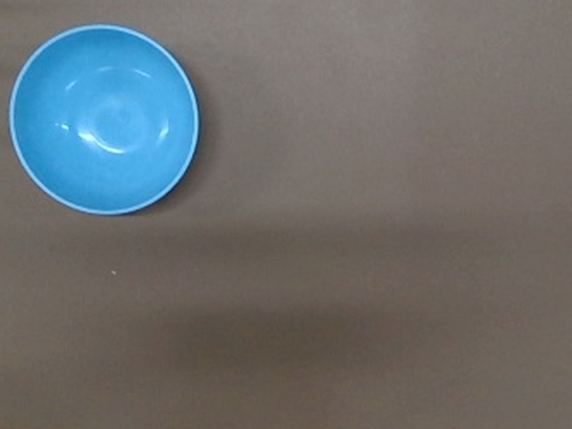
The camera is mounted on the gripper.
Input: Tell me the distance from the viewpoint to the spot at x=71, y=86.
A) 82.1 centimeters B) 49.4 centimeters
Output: B)
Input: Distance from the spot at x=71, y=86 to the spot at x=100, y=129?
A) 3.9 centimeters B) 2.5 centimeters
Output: A)
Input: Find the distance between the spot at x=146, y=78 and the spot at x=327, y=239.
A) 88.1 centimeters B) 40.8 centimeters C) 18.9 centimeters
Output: C)
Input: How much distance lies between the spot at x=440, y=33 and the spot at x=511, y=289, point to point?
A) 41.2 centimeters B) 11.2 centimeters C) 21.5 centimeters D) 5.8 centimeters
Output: C)
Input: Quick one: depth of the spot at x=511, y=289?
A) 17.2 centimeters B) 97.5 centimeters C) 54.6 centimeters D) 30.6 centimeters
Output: C)
